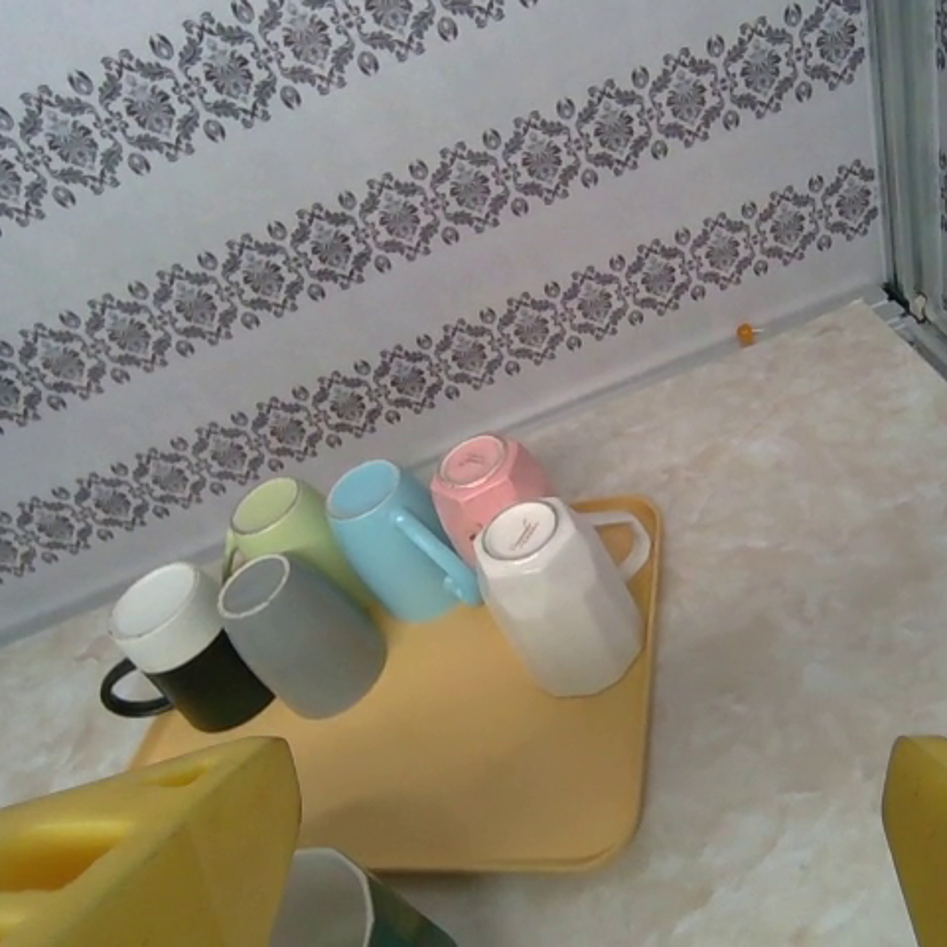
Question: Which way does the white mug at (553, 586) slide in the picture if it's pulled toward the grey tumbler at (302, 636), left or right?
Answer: left

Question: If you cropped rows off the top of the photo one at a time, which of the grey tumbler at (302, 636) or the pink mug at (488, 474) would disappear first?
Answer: the pink mug

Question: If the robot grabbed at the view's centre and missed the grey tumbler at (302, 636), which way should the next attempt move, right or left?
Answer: left

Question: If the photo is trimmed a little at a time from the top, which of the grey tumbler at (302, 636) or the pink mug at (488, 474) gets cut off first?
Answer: the pink mug

